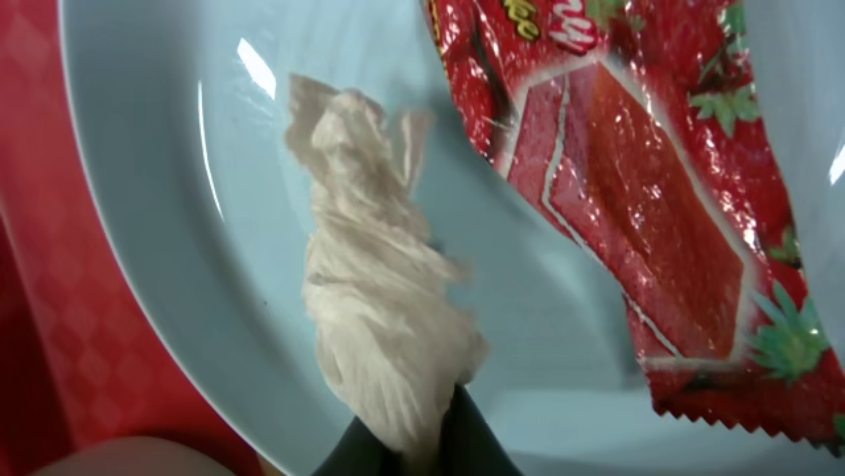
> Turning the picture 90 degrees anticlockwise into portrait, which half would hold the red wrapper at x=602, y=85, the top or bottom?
top
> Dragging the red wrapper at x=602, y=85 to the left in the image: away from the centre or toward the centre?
toward the centre
